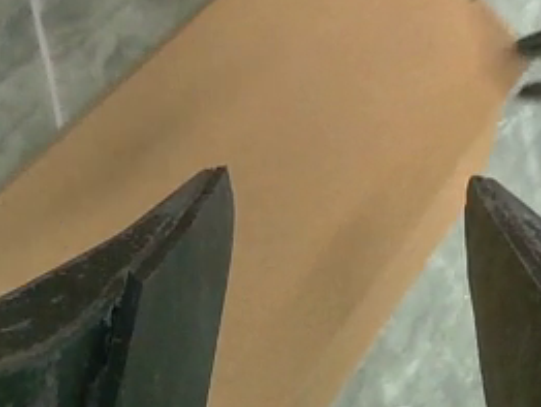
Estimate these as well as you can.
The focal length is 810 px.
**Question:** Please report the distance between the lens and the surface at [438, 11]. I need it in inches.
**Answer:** 10.4 inches

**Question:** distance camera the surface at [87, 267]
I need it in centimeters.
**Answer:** 10.4 centimeters

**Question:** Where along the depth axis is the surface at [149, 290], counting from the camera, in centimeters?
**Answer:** 10.3 centimeters

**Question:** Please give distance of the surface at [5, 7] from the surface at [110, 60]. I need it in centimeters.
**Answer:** 3.7 centimeters

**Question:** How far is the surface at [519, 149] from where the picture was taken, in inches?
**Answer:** 15.2 inches

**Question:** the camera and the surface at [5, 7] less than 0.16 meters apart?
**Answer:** No

